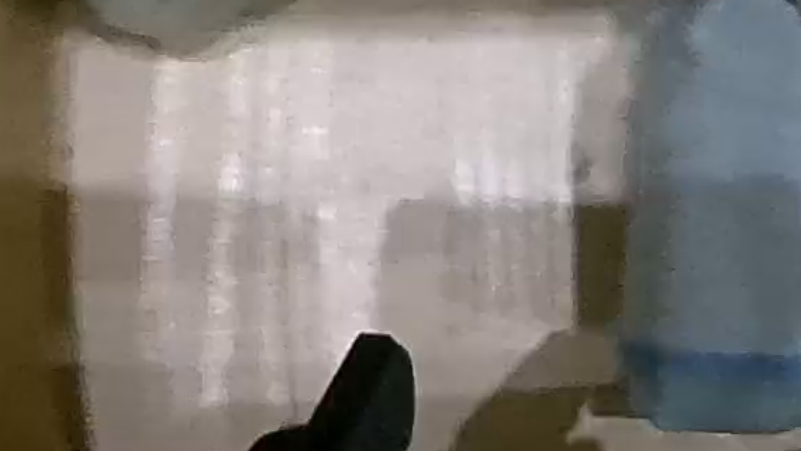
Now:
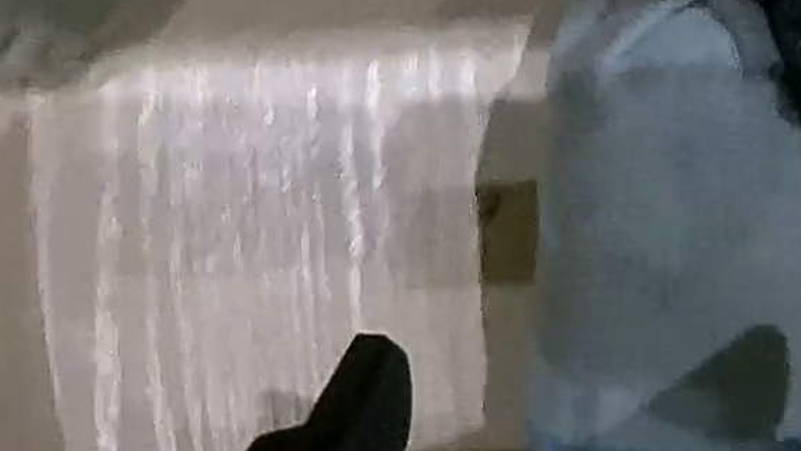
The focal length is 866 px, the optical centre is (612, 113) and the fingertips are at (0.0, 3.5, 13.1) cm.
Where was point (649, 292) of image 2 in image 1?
[732, 222]
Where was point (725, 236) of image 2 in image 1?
[790, 182]
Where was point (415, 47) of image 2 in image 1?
[518, 31]
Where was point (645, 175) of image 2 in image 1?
[729, 121]
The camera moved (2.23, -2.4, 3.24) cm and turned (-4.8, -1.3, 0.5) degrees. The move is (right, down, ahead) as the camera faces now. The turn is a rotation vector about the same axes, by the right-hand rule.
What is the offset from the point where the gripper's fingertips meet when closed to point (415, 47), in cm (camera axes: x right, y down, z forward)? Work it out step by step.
In image 1: (518, 31)
Lens distortion: small
With the camera's turn undone = (518, 31) rotated by (4.8, 1.3, -0.5) degrees = (536, -42)
Disparity in x = 536 - 415 = 121 px
Pixels from centre = 536 - 612 = -76 px
Depth = (focal length · move right - pixels from centre · move ahead) / disparity = (866 · 2.23 - (-76) · 3.24) / 121 = (1931.18 - (-246.24)) / 121 = 2177.42 / 121 = 18.0 cm
Right of the camera = (x - centre x) · depth / focal length = (415 - 612) · 18.0 / 866 = -4.1 cm
Down from the camera = (y - centre y) · depth / focal length = (47 - 113) · 18.0 / 866 = -1.4 cm
From the fingertips = (right, down, depth) - fingertips = (-4.1, -1.4, 18.0) - (0.0, 3.5, 13.1) = (-4.1, -4.9, 4.9) cm
Would the fingertips close on that exact spot? no
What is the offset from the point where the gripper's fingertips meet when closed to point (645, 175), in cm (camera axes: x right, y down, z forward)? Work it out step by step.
In image 1: (729, 121)
Lens distortion: small
With the camera's turn undone = (729, 121) rotated by (4.8, 1.3, -0.5) degrees = (749, 47)
Disparity in y = 47 - 175 = -128 px
Pixels from centre = 47 - 113 = -66 px
Depth = (focal length · move down - pixels from centre · move ahead) / disparity = (866 · (-2.4) - (-66) · 3.24) / (-128) = (-2078.4 - (-213.84)) / (-128) = -1864.56 / (-128) = 14.6 cm
Right of the camera = (x - centre x) · depth / focal length = (645 - 612) · 14.6 / 866 = 0.6 cm
Down from the camera = (y - centre y) · depth / focal length = (175 - 113) · 14.6 / 866 = 1.0 cm
From the fingertips = (right, down, depth) - fingertips = (0.6, 1.0, 14.6) - (0.0, 3.5, 13.1) = (0.6, -2.5, 1.5) cm
Would the fingertips close on that exact spot? no
